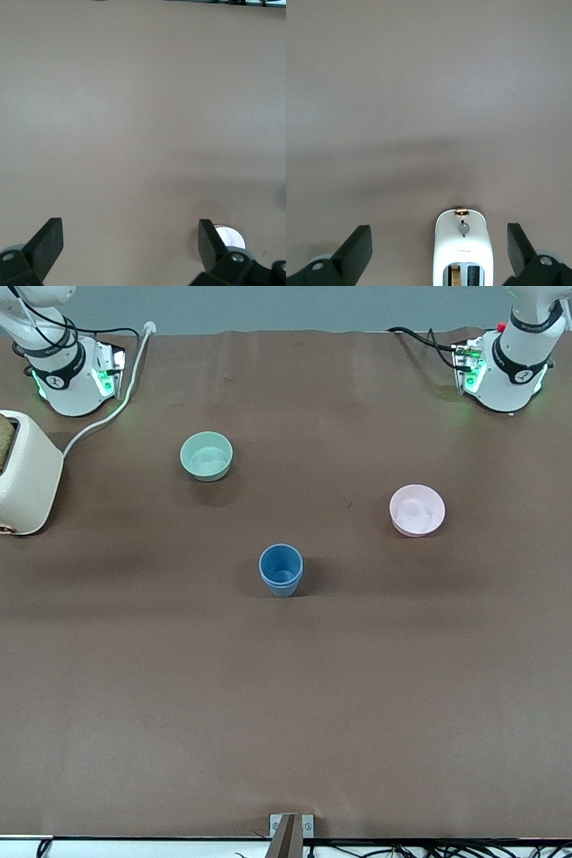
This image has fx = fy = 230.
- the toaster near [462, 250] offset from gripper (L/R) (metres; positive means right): +0.03
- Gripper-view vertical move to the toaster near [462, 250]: down
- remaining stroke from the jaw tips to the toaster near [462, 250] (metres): 0.30
